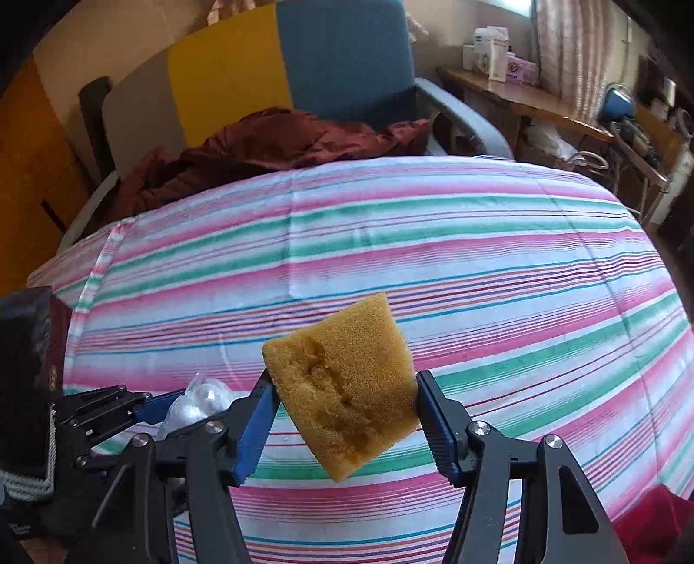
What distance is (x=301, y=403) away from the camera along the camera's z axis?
99 mm

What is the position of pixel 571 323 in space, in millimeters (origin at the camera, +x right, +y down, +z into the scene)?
(194, 31, 169)

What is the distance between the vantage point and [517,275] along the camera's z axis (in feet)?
0.664

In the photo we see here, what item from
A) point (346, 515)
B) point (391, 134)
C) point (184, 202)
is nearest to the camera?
point (346, 515)

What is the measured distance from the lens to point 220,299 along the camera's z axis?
22.0 cm

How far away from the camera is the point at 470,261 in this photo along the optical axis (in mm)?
216

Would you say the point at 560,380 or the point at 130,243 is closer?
the point at 560,380

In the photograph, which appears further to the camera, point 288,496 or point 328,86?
point 328,86

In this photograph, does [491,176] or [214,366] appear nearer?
[214,366]

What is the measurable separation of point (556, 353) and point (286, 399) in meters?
0.199

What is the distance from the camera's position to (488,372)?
0.522ft

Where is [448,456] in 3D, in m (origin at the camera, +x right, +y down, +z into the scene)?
(0.031, 0.052, 0.064)

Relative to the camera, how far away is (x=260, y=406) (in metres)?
0.087

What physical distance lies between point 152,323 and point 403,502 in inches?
10.39

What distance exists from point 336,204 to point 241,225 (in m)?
0.106

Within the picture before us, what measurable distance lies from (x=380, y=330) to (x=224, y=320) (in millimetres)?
151

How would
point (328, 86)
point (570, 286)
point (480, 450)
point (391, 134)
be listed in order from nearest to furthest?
point (480, 450), point (570, 286), point (391, 134), point (328, 86)

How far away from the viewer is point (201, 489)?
0.143 feet

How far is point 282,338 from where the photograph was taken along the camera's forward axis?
109 mm

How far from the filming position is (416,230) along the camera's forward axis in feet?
0.794

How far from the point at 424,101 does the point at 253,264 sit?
69.2 cm

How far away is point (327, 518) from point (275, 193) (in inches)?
12.66

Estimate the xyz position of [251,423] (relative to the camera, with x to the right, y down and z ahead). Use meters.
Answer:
(-0.032, 0.047, 0.077)
